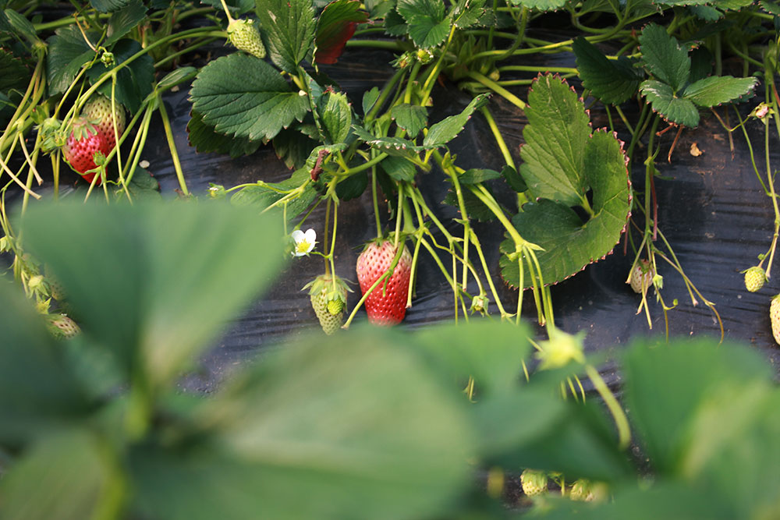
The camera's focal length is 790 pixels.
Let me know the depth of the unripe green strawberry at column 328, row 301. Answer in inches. approx. 14.6 in
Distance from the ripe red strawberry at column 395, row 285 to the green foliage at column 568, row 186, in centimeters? approx. 9.9 cm
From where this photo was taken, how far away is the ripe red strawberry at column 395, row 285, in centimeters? approx. 40.1 cm
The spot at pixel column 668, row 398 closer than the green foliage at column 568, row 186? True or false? true
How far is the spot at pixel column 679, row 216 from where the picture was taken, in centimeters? approx. 42.1 cm
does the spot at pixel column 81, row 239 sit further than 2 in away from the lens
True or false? true
